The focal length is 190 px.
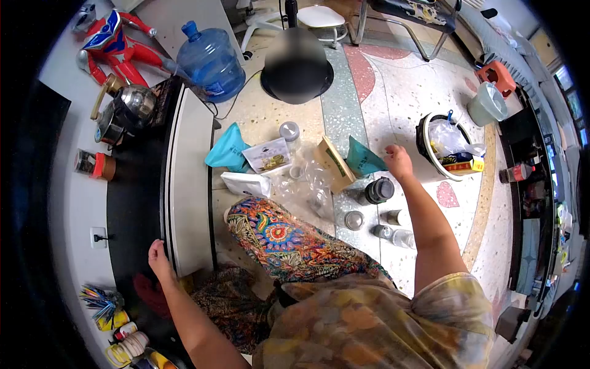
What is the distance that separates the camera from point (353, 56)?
2.944ft

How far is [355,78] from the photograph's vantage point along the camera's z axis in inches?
34.63

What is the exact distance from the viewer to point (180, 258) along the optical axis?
435mm

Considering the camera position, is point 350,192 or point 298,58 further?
point 298,58

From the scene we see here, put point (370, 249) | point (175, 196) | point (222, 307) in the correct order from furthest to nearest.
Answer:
point (370, 249)
point (175, 196)
point (222, 307)

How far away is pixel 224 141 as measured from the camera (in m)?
0.596

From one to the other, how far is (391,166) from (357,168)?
0.765 ft

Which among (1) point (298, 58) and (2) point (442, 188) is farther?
(1) point (298, 58)

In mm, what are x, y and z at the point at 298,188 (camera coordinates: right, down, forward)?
(-26, -14, 777)

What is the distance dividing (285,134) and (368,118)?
44.1 cm

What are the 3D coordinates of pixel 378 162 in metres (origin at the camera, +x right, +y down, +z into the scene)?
(0.242, -0.098, 0.590)

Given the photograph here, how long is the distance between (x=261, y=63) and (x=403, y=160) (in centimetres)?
97.1

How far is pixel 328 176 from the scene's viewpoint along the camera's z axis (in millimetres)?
710

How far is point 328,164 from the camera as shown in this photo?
71.9 cm

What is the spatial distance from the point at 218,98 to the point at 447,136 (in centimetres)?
104.3

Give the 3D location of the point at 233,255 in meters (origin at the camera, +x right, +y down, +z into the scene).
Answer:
(-0.333, 0.295, 0.798)

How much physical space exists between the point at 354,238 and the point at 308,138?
479mm

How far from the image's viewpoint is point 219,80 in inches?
28.74

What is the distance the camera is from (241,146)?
0.665m

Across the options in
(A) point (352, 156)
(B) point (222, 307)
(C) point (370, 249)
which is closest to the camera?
(B) point (222, 307)

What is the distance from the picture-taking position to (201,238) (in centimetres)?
55.6

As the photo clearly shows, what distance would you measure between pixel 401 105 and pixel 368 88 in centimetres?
19.8

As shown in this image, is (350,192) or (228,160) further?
(350,192)
